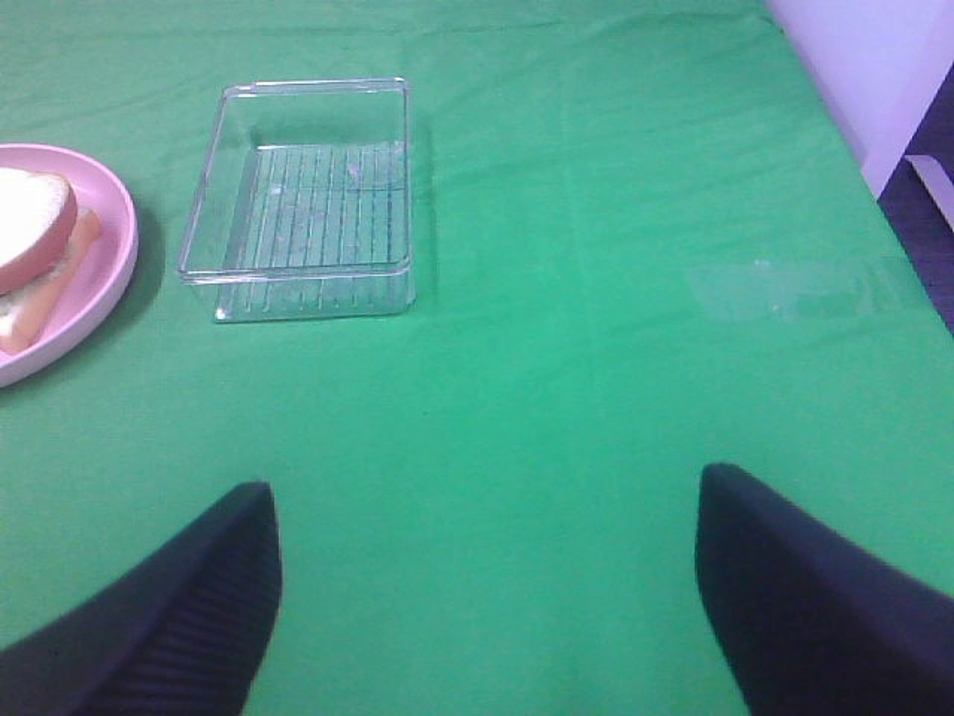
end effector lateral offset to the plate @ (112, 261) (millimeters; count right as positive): -225
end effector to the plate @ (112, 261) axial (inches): 14
